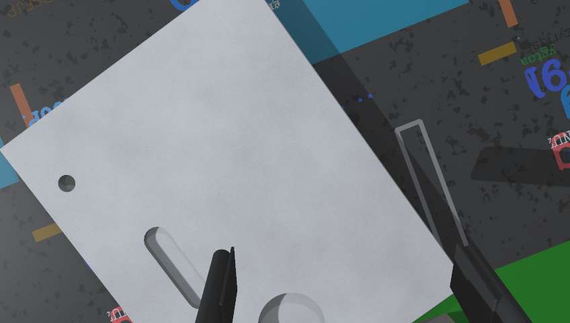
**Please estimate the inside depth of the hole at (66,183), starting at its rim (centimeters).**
0.6 cm.

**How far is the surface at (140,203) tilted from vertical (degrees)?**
90°.

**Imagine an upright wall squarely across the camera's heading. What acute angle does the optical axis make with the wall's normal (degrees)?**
87°.

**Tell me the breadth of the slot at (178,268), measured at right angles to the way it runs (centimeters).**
1.3 cm.

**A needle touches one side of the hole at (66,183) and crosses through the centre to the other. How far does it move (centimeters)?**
0.8 cm.

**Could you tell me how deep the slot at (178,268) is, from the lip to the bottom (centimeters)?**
0.4 cm.

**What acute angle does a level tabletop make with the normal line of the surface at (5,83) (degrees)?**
90°.

